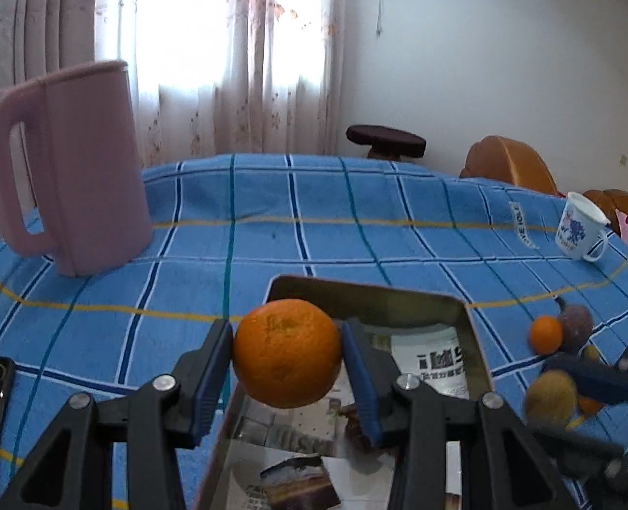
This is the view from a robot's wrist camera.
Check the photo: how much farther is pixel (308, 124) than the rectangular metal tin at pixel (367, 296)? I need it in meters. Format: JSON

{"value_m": 1.77}

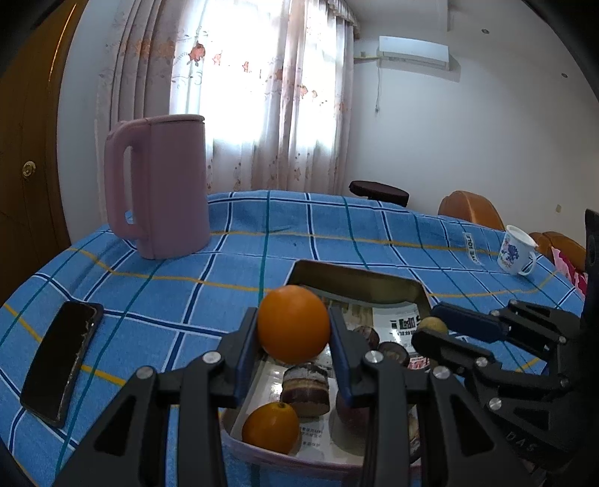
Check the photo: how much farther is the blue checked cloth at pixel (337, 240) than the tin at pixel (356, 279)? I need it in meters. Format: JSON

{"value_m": 0.15}

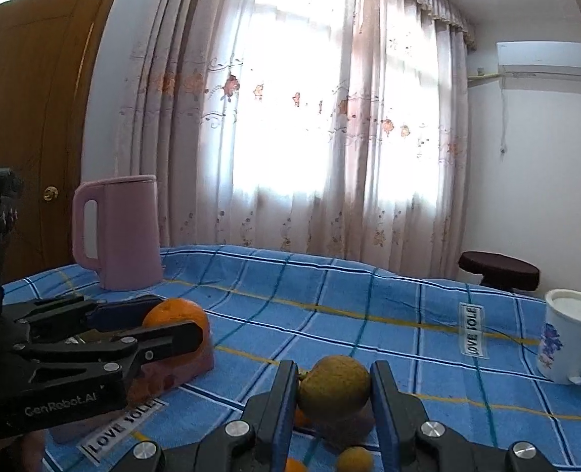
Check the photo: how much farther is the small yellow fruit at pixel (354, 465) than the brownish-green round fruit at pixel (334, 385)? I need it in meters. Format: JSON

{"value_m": 0.06}

